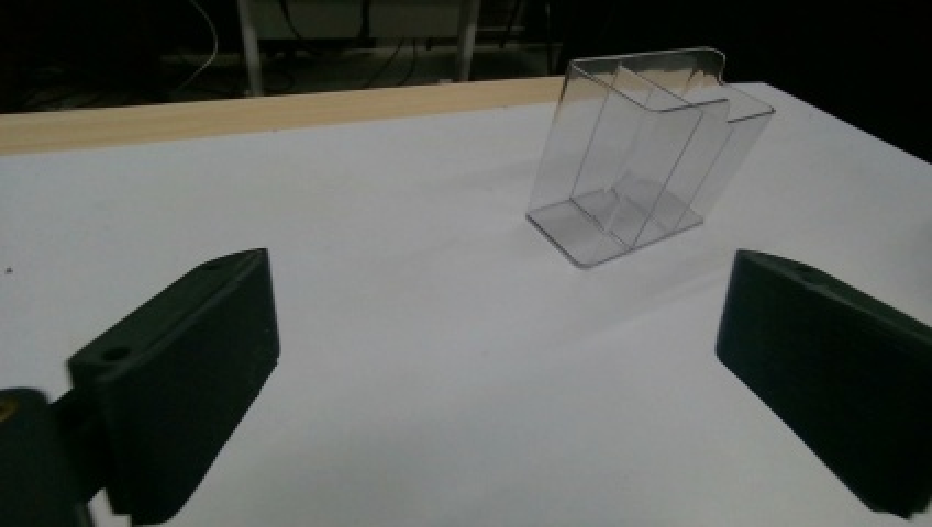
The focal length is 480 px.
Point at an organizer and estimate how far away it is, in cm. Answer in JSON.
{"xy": [642, 154], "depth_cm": 23.3}
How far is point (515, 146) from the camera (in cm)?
38.2
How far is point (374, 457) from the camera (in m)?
0.185
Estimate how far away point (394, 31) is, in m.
1.577
